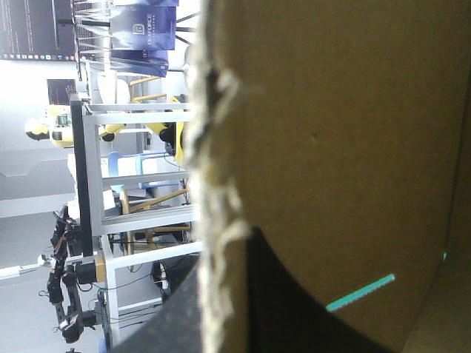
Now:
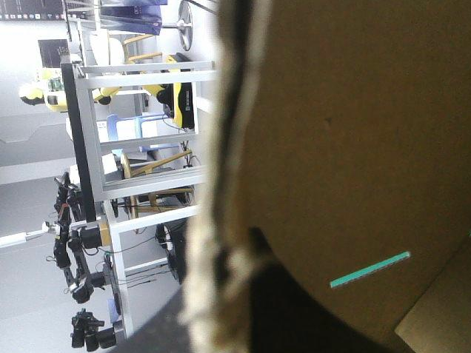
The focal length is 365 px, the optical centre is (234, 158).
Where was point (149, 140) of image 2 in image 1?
[149, 177]
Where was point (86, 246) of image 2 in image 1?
[80, 282]
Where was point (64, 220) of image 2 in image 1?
[61, 253]
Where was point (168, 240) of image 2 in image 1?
[163, 278]
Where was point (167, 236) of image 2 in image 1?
[163, 274]
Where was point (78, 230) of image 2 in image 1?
[73, 265]
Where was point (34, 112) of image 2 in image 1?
[38, 148]
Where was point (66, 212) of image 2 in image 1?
[63, 245]
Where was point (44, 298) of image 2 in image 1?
[31, 338]
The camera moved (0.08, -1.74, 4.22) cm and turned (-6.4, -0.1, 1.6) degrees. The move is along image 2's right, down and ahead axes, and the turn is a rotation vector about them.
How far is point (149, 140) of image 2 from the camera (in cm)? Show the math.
In image 1: (149, 177)
Lens distortion: small
Without the rotation = (149, 177) rotated by (6.4, 0.1, -1.6) degrees = (150, 139)
Parallax in x = 150 - 149 = 1 px, too small to triangulate
Depth by eye ~ 339.6 cm
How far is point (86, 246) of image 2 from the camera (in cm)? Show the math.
In image 1: (80, 282)
Lens distortion: small
Without the rotation = (80, 282) rotated by (6.4, 0.1, -1.6) degrees = (88, 242)
Parallax in y = 242 - 246 = -4 px, too small to triangulate
Depth by eye ~ 197.9 cm
